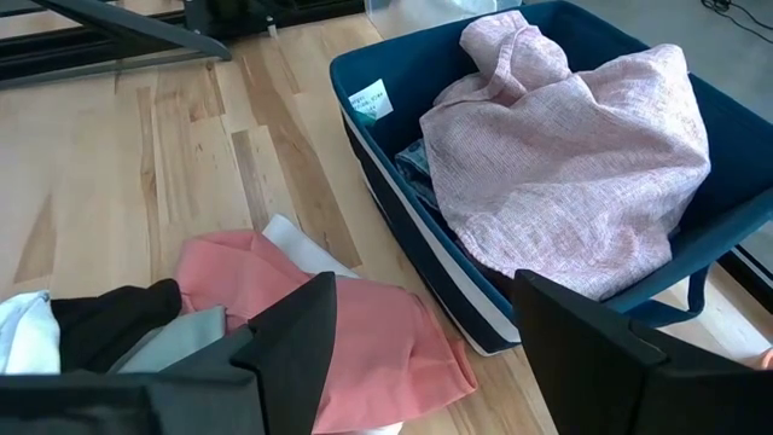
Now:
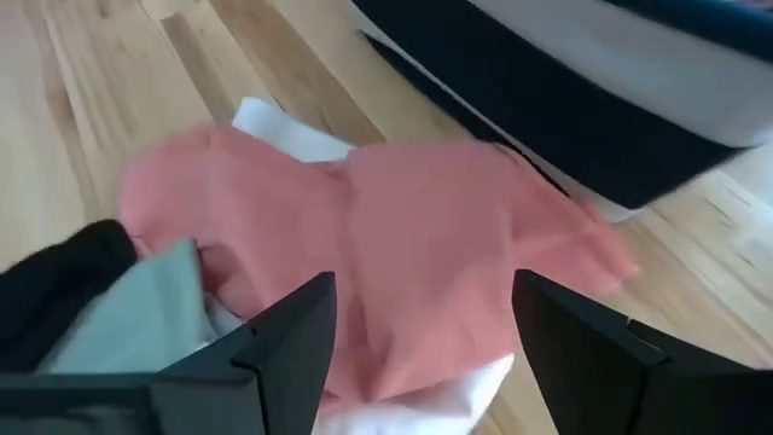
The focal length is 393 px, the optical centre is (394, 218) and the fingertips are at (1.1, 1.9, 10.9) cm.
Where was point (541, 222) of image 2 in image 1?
[428, 351]
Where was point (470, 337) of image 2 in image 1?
[372, 409]
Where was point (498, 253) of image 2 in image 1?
[399, 363]
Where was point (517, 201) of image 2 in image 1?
[419, 335]
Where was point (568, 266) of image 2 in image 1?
[435, 379]
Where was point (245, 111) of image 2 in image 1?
[274, 224]
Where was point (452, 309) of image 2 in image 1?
[365, 390]
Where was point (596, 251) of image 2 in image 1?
[453, 375]
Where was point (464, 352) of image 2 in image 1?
[367, 417]
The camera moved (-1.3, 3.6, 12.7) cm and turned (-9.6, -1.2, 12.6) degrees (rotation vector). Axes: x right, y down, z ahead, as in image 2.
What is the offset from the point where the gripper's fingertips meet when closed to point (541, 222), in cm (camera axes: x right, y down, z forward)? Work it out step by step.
Same point in image 1: (428, 351)
Lens distortion: small
Corrected for the turn = (428, 351) rotated by (9.6, 1.2, -12.6) degrees = (455, 271)
Parallax in x = 455 - 541 = -86 px
Pixels from centre = 455 - 394 = 61 px
Depth = (focal length * move right - pixels from centre * move ahead) / parallax = (393 * (-1.3) - 61 * 12.7) / (-86) = (-510.9 - 774.7) / (-86) = -1285.6 / (-86) = 14.9 cm
Right of the camera = (x - centre x) * depth / focal length = (541 - 394) * 14.9 / 393 = 5.6 cm
Down from the camera = (y - centre y) * depth / focal length = (222 - 218) * 14.9 / 393 = 0.2 cm
From the fingertips = (right, down, depth) - fingertips = (5.6, 0.2, 14.9) - (1.1, 1.9, 10.9) = (4.5, -1.7, 4.0) cm
Is that point where the fingertips would close? no
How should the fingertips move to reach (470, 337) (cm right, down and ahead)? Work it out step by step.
Same point in image 1: (372, 409)
Lens distortion: small
Corrected for the turn = (372, 409) rotated by (9.6, 1.2, -12.6) degrees = (414, 333)
Parallax in x = 414 - 470 = -56 px
Pixels from centre = 414 - 394 = 20 px
Depth = (focal length * move right - pixels from centre * move ahead) / parallax = (393 * (-1.3) - 20 * 12.7) / (-56) = (-510.9 - 254) / (-56) = -764.9 / (-56) = 13.7 cm
Right of the camera = (x - centre x) * depth / focal length = (470 - 394) * 13.7 / 393 = 2.6 cm
Down from the camera = (y - centre y) * depth / focal length = (337 - 218) * 13.7 / 393 = 4.1 cm
From the fingertips = (right, down, depth) - fingertips = (2.6, 4.1, 13.7) - (1.1, 1.9, 10.9) = (1.5, 2.2, 2.8) cm
Is that point where the fingertips would close? no
